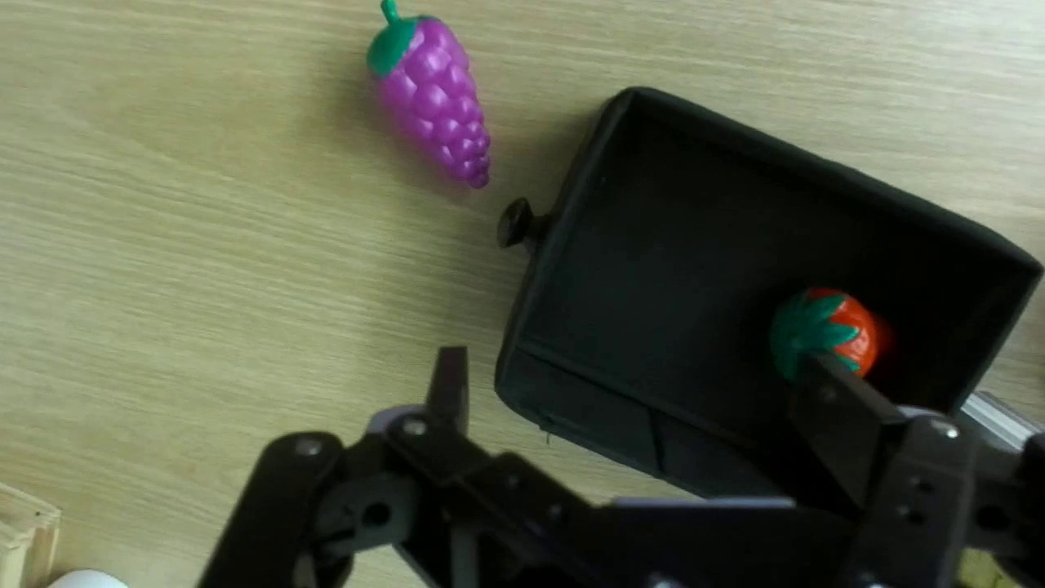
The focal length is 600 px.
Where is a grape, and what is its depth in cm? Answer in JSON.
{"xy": [440, 107], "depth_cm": 24.9}
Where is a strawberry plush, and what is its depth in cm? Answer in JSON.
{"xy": [833, 328], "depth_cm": 24.9}
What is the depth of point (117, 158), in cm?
31.4
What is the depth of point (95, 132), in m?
0.31
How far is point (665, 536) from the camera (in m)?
0.09
